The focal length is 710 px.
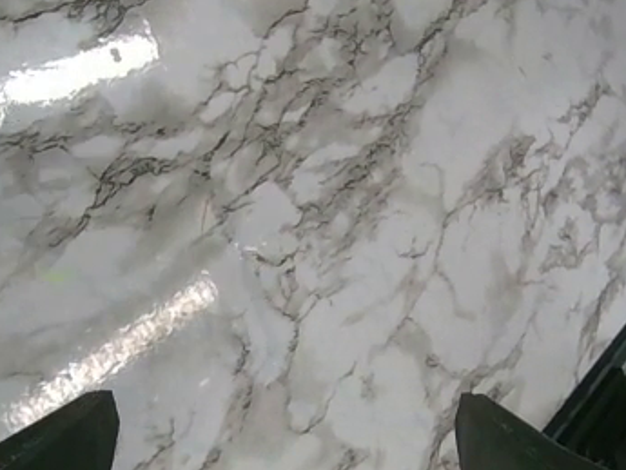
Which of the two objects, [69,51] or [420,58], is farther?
[420,58]

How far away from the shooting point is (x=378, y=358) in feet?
1.352

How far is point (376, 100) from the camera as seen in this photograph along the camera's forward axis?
0.422 metres

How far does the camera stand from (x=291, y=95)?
376mm

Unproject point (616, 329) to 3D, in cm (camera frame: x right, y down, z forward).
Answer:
(27.4, 8.5, 63.5)

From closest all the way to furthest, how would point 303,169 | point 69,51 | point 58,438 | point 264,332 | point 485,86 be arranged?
point 58,438
point 69,51
point 264,332
point 303,169
point 485,86

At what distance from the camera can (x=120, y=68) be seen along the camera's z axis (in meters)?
0.309

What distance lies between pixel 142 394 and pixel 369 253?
16.2 cm

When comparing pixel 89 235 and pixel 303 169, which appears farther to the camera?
pixel 303 169

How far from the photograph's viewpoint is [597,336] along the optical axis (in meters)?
0.611

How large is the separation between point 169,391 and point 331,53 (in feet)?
0.660

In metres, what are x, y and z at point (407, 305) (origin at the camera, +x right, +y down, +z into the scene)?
(0.058, 0.044, 0.433)

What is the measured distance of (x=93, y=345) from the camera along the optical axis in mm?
291

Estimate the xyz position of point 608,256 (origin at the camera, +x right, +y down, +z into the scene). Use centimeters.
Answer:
(26.2, 2.0, 62.9)

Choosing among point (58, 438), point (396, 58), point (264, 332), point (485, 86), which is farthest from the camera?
point (485, 86)

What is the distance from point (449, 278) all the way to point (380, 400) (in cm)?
9.9

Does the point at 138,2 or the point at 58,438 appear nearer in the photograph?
the point at 58,438

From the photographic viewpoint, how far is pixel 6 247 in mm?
270

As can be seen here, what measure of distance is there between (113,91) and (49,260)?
77 millimetres

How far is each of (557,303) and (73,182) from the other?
1.336ft

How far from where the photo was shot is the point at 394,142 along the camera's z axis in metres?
0.431

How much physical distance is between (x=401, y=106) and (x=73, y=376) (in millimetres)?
254

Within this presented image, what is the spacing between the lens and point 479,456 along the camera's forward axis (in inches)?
4.96
